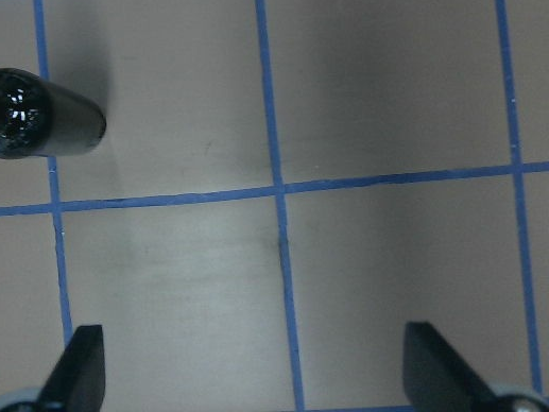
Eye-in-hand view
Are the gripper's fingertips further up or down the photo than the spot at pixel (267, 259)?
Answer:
Down
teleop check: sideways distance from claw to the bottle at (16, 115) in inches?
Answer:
Left: 6.1 inches
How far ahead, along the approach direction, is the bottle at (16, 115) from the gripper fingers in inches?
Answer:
8.0 inches
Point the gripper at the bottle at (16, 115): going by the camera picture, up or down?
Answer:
Up
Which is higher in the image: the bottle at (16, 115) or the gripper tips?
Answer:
The bottle at (16, 115)
